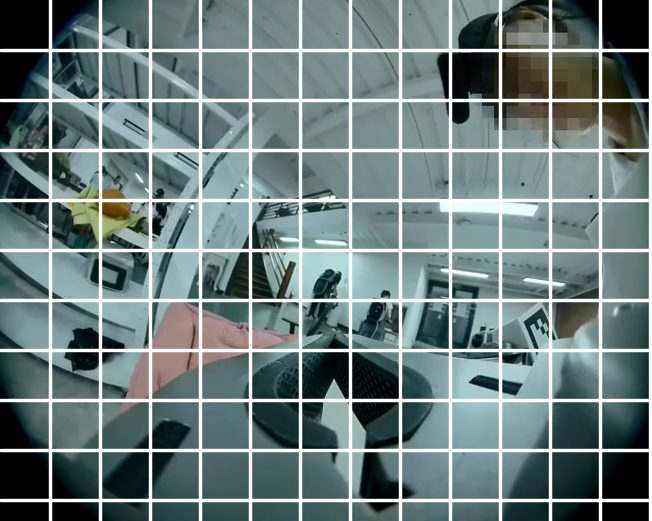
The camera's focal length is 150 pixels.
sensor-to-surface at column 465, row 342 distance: 3.49 m.
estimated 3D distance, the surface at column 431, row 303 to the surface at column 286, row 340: 5.21 m.
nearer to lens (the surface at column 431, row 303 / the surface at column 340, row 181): The surface at column 340, row 181.
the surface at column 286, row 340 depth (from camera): 0.66 m.
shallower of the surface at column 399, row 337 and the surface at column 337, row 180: The surface at column 337, row 180.
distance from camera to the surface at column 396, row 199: 2.36 m.
